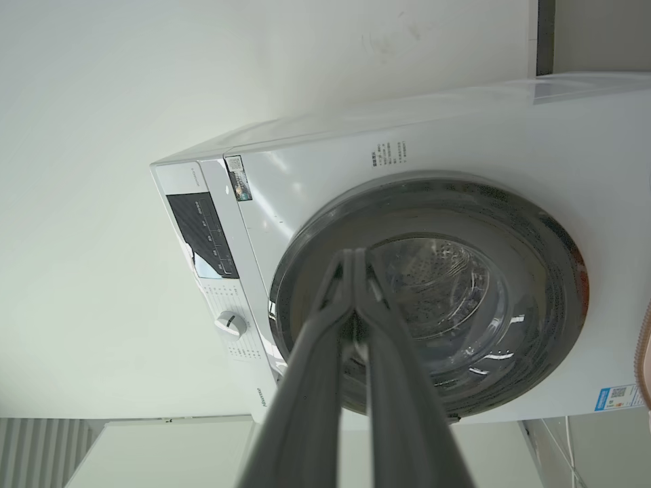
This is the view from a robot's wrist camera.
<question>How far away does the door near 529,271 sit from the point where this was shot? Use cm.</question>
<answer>44.6 centimetres</answer>
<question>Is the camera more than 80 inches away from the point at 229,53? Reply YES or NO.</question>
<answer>NO</answer>
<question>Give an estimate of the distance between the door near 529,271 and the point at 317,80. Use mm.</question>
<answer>778 millimetres</answer>
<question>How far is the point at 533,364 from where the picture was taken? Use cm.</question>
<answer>52.5 centimetres</answer>
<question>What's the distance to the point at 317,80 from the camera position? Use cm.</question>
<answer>95.1 centimetres</answer>
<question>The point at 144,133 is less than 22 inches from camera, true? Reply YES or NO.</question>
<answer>NO</answer>
